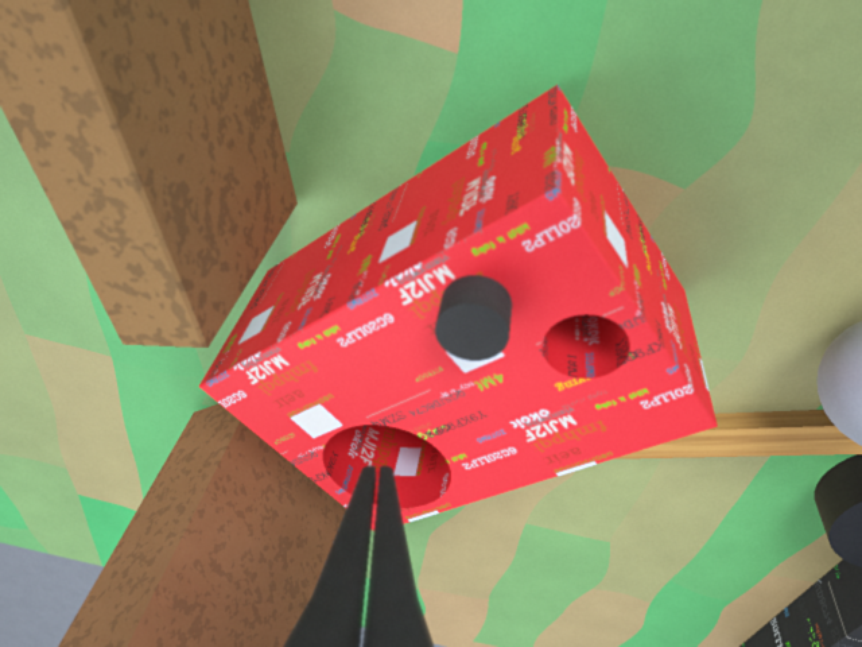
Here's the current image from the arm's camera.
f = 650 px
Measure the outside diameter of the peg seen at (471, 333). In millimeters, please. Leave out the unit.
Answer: 17
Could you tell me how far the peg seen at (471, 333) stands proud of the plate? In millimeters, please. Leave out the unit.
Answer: 11
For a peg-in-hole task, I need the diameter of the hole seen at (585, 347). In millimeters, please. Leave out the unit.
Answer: 21
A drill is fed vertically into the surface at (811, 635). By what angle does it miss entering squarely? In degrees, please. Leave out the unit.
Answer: 90
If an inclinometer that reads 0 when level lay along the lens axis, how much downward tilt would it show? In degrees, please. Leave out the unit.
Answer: 49
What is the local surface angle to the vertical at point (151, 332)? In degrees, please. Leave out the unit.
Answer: 90
